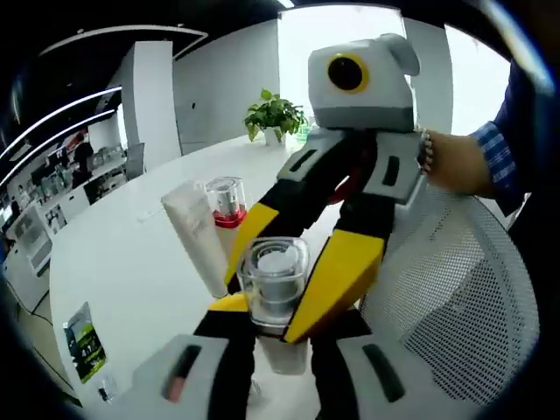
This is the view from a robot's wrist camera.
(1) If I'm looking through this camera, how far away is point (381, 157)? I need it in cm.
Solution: about 8.9 centimetres
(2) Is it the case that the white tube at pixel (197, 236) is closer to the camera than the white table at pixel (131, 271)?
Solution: yes
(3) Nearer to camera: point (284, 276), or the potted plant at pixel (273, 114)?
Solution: point (284, 276)
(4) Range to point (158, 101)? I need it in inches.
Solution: about 79.9 inches
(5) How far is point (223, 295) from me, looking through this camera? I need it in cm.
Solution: about 21.7 centimetres
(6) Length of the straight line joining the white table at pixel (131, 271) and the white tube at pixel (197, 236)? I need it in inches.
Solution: about 10.9 inches
